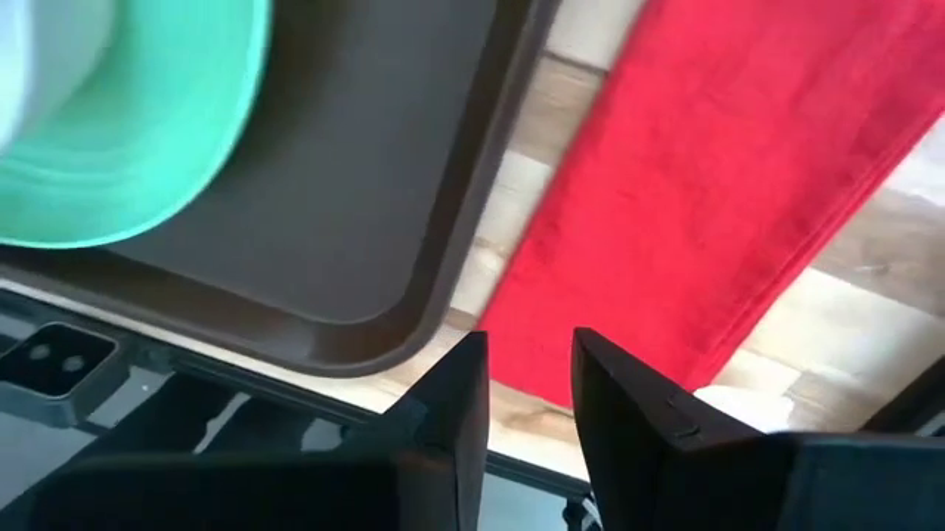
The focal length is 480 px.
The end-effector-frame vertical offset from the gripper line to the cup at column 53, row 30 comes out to 72 millimeters up.
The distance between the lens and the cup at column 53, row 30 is 147 millimeters.
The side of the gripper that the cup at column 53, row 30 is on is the left.
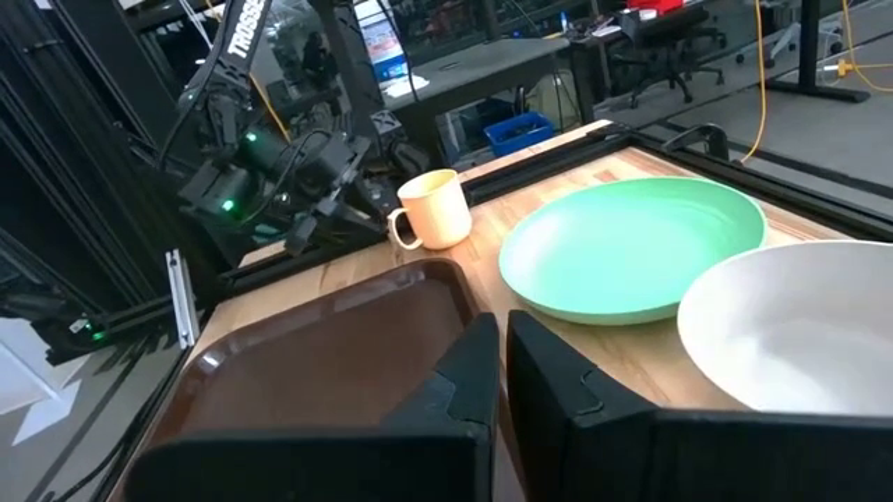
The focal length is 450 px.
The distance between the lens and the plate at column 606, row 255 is 487 millimeters.
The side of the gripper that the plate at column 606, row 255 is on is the right.
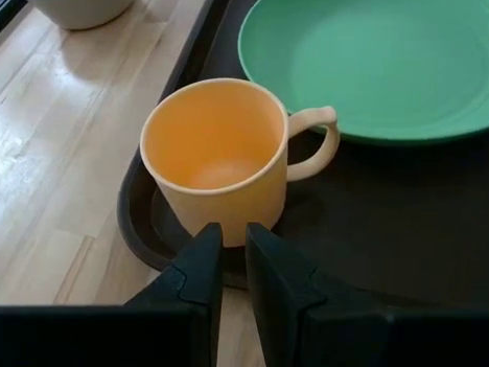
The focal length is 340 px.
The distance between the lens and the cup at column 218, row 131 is 243 millimeters.
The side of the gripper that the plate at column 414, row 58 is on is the right.
